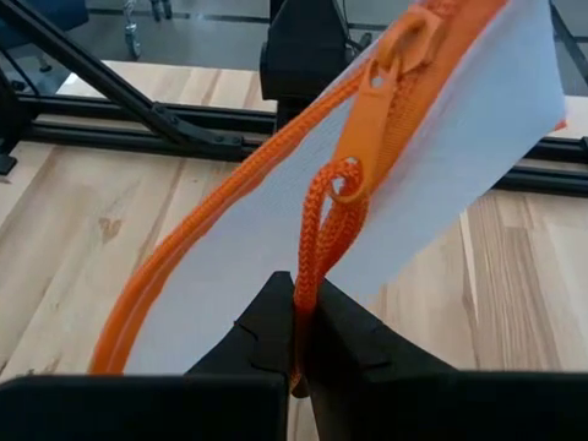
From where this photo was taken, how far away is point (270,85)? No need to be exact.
It's 36 cm away.

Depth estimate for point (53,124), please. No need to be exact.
It's 48 cm away.

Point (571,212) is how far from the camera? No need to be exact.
It's roughly 45 cm from the lens.

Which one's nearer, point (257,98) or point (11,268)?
Pretty sure it's point (11,268).

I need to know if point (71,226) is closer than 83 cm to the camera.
Yep.

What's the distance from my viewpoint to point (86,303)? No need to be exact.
Looks like 35 cm.

